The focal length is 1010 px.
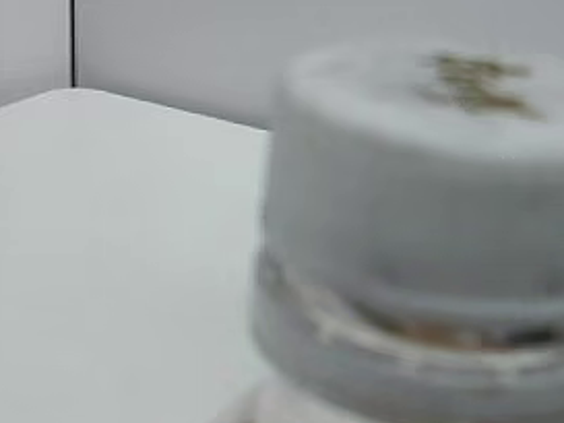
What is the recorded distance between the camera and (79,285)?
1.589 feet

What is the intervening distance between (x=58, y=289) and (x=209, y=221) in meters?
0.108

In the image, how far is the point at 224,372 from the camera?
16.64 inches

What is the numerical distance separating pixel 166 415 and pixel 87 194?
0.219 m

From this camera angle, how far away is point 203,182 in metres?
0.611

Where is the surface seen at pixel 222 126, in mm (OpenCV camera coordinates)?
(-40, -57, 703)

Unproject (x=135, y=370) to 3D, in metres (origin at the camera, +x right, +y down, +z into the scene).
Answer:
(-0.060, 0.066, 0.420)

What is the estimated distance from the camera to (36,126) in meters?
0.673

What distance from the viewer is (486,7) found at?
624 millimetres

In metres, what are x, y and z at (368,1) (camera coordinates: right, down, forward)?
(0.056, -0.133, 0.655)

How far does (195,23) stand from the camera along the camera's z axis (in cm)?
71.5

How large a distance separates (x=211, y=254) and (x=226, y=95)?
22.4cm

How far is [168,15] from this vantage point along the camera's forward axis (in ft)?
2.372

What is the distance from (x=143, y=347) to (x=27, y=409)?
0.062m

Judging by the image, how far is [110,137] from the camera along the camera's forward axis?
0.665m

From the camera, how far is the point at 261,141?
2.245 feet
